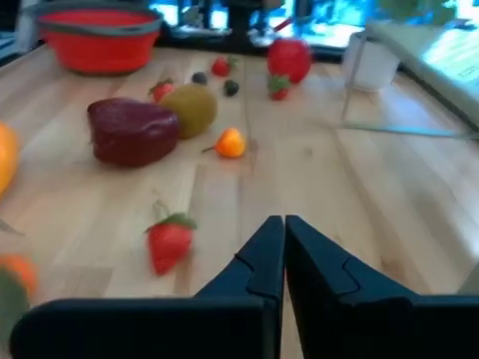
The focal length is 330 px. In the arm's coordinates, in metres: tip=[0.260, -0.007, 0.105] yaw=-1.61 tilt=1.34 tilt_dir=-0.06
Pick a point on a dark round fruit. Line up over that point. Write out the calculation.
Dark round fruit: pixel (232, 86)
Spot straight below the gripper: below the picture
Gap right in the picture: about -0.045 m
Gap up in the picture: about 0.400 m
Picture right, in the arm's axes = (cos(yaw), sin(yaw)) = (cos(-1.61), sin(-1.61)) = (-0.039, -0.999)
Picture up, in the arm's axes = (-sin(yaw), cos(yaw)) = (0.999, -0.039)
Move = gap right * picture right + gap up * picture up = -0.045 * (-0.039, -0.999) + 0.400 * (0.999, -0.039) = (0.401, 0.029) m
Target = tip + move = (0.260, -0.007) + (0.401, 0.029) = (0.661, 0.022) m
Length of the move = sqrt(0.401^2 + 0.029^2) = 0.402 m
Already lined up (within 0.02 m)? 0.402 >= 0.02, so no
